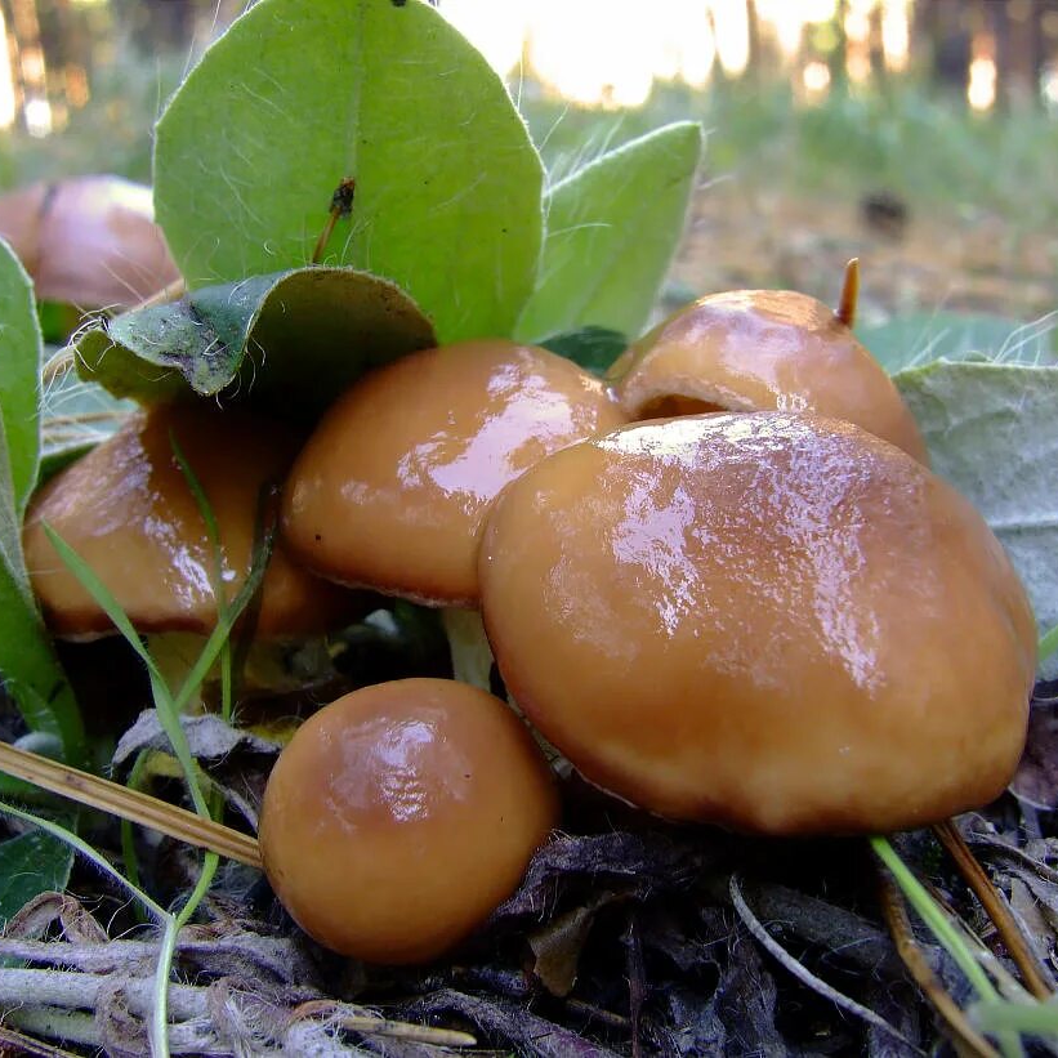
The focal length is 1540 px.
The distance between the lens and the glossy mushroom cap at x=760, y=626 is 0.14 meters.
Of pixel x=719, y=500 and pixel x=369, y=112, the camera is closer to pixel x=719, y=500.
The vector from the glossy mushroom cap at x=760, y=626 to pixel x=273, y=397 has a length of 0.07 meters.
From the mushroom cluster at x=607, y=608 to pixel x=559, y=905 it is 0.03 meters.
